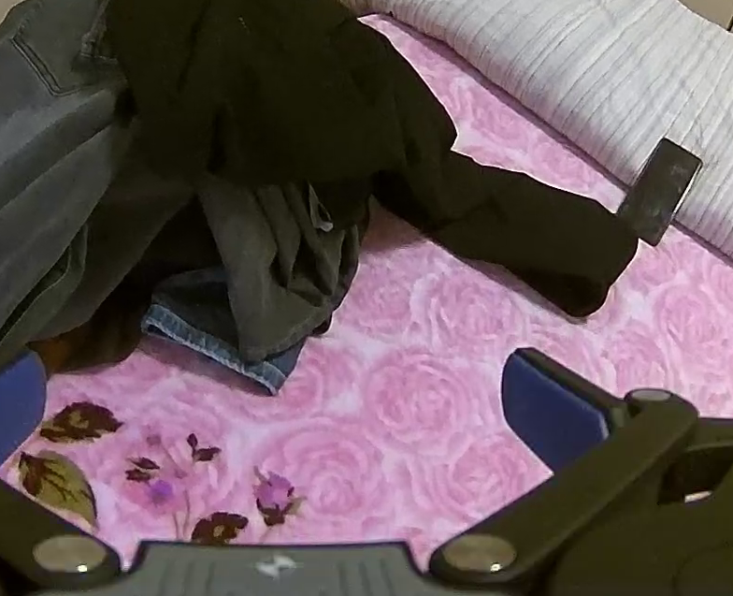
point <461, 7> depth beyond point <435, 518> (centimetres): 46.8
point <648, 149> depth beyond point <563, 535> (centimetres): 90.8
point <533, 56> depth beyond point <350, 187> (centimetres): 36.6
